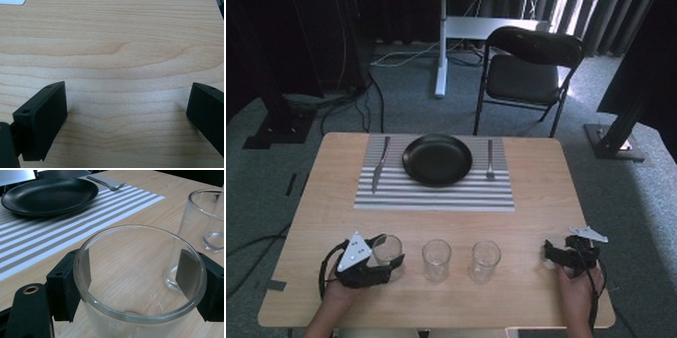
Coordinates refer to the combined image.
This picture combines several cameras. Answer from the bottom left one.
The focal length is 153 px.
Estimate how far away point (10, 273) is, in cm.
21.0
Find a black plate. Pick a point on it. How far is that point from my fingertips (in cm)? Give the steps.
Where the fingertips would meet: pixel (132, 264), depth ≈ 11.4 cm
Black plate: pixel (50, 194), depth ≈ 38.9 cm
Forward = object depth − fingertip depth = 38.9 − 11.4 = 27.5 cm
Right of the fingertips ≈ -18.7 cm
Down from the fingertips ≈ -16.2 cm
Total distance = √(forward² + right² + down²) = √(27.5² + (-18.7)² + (-16.2)²) = 37.0 cm
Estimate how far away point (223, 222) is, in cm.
11.0
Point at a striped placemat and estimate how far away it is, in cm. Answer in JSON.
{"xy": [24, 236], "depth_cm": 27.2}
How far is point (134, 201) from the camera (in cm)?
38.4
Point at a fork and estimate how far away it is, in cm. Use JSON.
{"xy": [102, 182], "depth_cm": 47.3}
